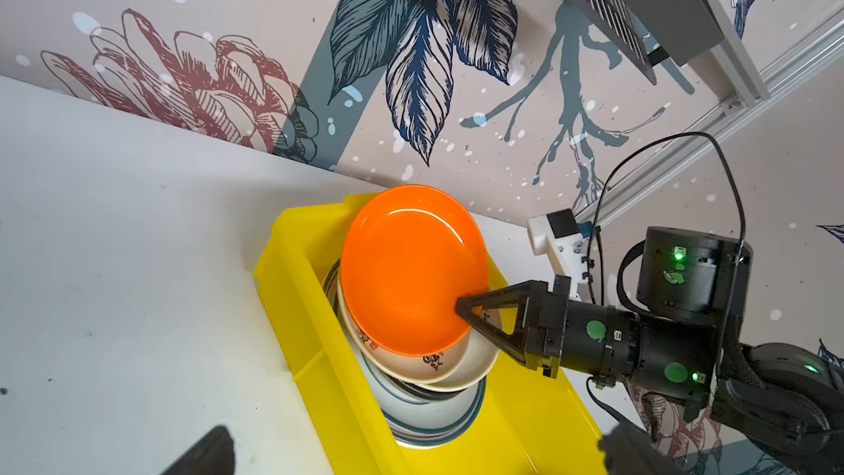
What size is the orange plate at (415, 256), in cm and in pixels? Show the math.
Real size ≈ 15.8 cm
Edge pixels: (414, 185), (414, 355)
Size in pixels = 355 − 185 = 170 px
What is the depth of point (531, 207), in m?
0.77
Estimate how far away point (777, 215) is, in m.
0.59
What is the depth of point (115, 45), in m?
0.36
